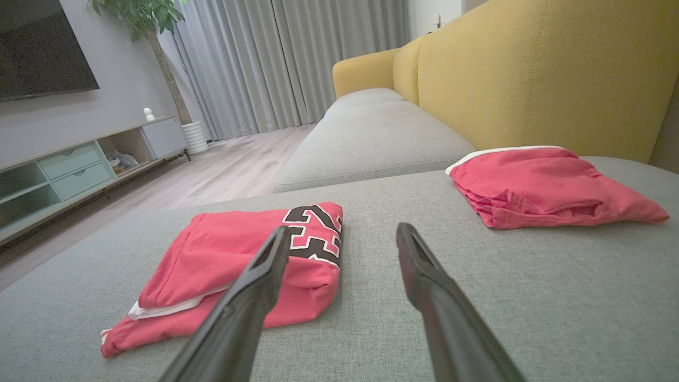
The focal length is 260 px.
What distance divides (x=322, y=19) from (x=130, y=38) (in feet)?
6.789

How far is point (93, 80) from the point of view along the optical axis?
2.123m

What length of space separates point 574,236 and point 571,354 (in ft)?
0.434

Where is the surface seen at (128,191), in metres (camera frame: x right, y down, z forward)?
(-1.838, -0.185, 2.237)

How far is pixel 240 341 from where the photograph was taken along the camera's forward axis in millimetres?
65

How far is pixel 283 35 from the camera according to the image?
315.6 centimetres

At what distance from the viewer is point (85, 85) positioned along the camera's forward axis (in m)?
2.052

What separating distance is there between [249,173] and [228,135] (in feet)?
7.038

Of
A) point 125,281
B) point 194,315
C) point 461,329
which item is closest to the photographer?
point 461,329

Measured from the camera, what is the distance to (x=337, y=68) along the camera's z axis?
2.614m

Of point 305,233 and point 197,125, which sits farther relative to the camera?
point 197,125

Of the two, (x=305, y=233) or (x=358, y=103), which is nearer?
(x=305, y=233)

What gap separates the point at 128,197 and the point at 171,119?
39.46 inches

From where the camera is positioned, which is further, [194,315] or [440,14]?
[440,14]

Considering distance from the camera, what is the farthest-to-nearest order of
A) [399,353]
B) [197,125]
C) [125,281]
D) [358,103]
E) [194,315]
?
[197,125] > [358,103] > [125,281] > [194,315] > [399,353]

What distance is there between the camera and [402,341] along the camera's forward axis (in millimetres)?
188

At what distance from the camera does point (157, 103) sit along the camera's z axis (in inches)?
112.29

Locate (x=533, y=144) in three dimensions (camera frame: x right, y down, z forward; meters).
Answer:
(0.399, -0.141, 0.531)

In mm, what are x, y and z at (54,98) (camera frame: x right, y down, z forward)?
(-2175, -870, 1874)

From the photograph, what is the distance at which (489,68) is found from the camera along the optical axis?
598 millimetres

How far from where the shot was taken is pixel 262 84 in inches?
135.26

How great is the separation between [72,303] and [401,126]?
860 mm

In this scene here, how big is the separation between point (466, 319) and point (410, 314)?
14.9 centimetres
